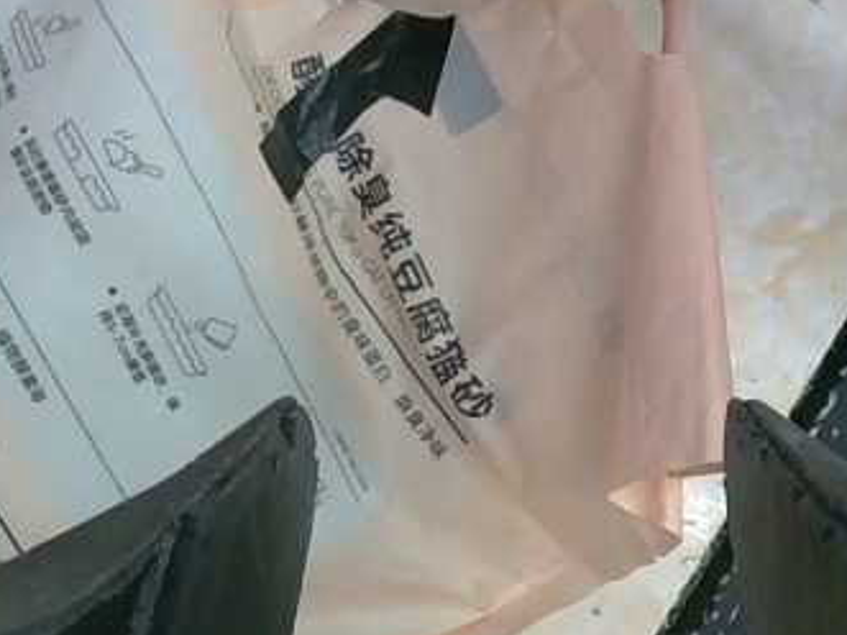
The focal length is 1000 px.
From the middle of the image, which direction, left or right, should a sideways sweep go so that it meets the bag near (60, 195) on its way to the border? left
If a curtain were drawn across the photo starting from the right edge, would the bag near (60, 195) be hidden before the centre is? no
